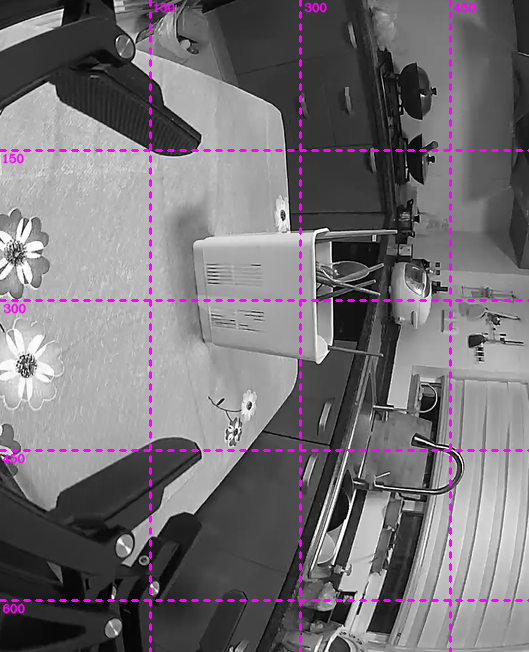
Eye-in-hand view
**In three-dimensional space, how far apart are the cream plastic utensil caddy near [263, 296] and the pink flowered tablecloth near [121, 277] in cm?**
15.5 centimeters

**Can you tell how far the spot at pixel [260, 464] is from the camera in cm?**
98.9 centimeters

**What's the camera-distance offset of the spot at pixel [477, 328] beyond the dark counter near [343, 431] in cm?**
70.6 centimeters

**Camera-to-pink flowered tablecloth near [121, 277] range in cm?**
31.6 centimeters

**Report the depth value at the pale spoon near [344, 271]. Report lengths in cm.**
37.2 centimeters

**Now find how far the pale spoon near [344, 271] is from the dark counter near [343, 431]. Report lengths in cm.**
74.1 centimeters

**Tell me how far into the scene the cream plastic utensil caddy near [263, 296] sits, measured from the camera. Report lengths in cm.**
37.9 centimeters

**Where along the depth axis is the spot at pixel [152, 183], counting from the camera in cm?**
33.1 centimeters

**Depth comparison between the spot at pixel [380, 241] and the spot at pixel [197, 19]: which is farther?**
the spot at pixel [380, 241]

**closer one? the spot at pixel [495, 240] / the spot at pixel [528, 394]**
the spot at pixel [528, 394]

